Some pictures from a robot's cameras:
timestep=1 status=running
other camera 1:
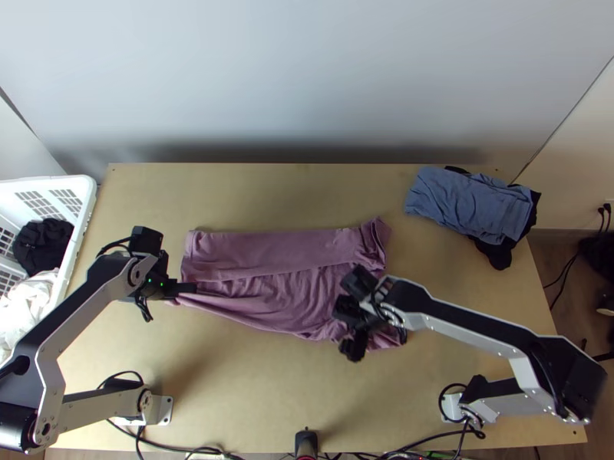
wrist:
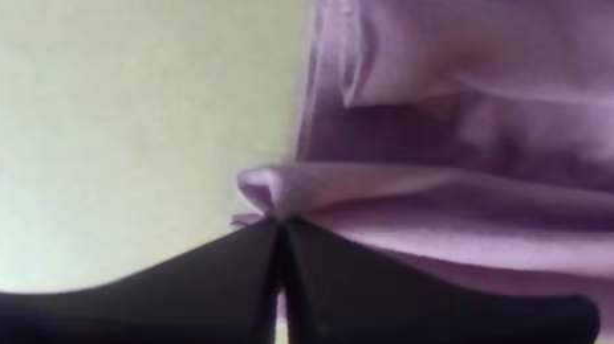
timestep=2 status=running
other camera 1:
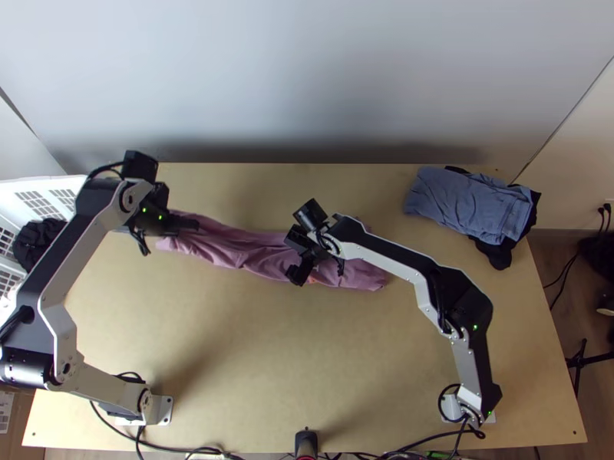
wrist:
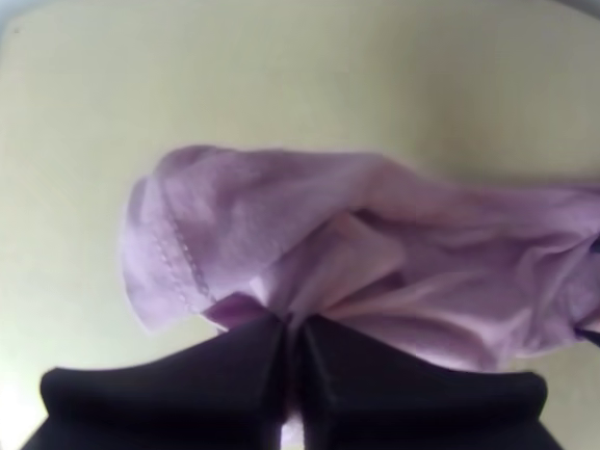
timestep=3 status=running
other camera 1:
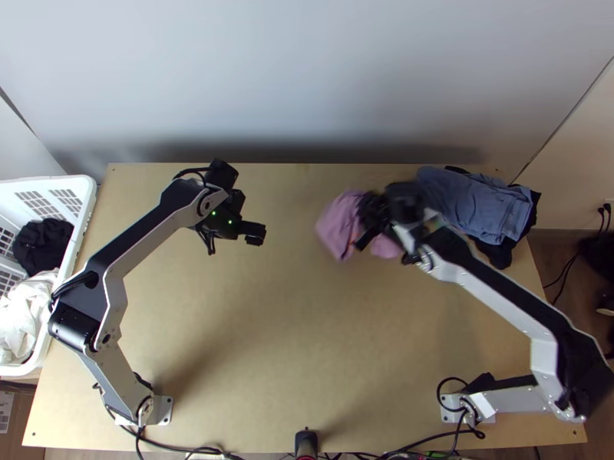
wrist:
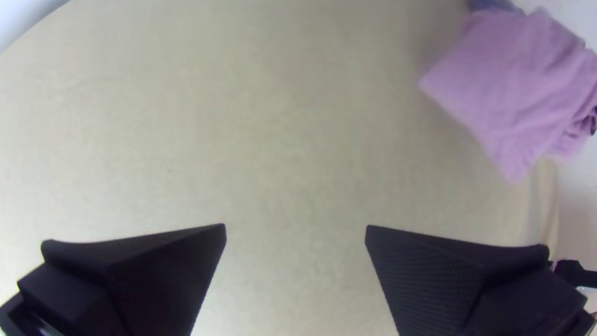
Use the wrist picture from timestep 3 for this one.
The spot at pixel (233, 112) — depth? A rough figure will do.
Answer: 0.19 meters
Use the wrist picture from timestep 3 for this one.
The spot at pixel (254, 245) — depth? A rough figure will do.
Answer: 0.19 meters
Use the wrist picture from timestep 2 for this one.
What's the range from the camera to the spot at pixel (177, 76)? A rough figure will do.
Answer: 0.26 meters
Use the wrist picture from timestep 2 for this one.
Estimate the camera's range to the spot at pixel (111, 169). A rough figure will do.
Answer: 0.25 meters
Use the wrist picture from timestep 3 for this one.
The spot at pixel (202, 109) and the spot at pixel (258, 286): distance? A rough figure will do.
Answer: 0.15 meters
